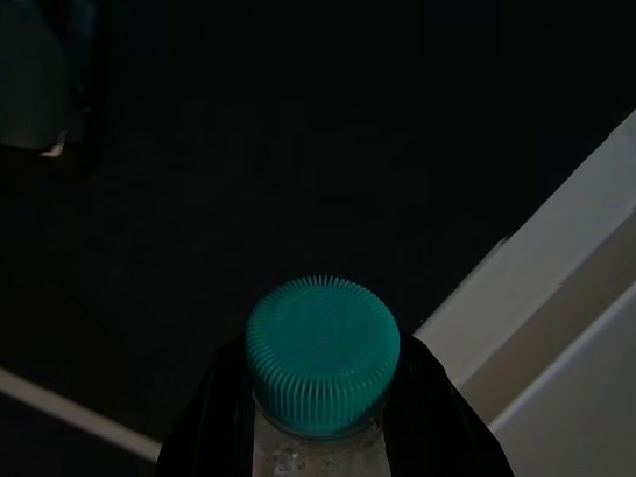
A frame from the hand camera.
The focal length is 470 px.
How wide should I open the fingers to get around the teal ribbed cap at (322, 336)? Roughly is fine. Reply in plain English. roughly 3 cm
